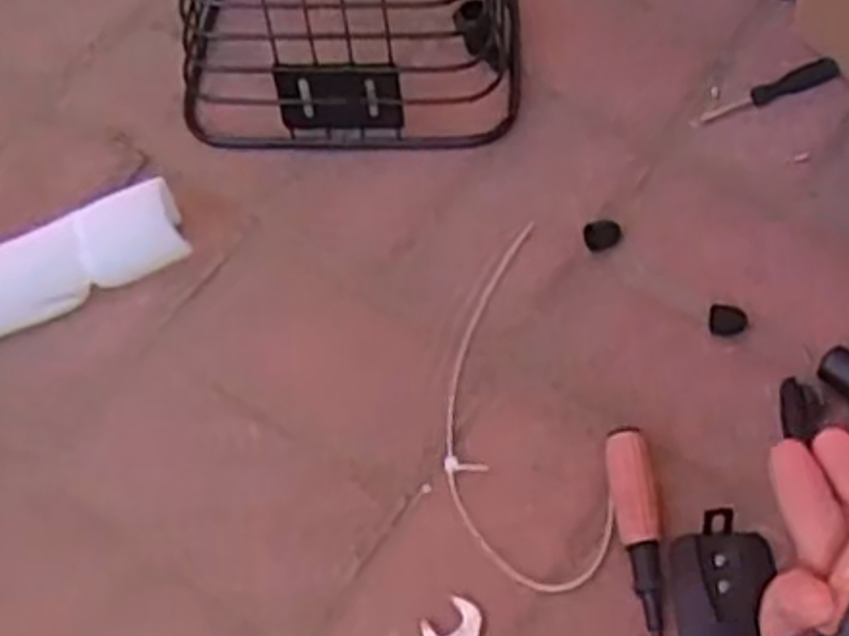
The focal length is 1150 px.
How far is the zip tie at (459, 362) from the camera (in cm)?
70.5
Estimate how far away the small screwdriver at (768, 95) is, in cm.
81.2
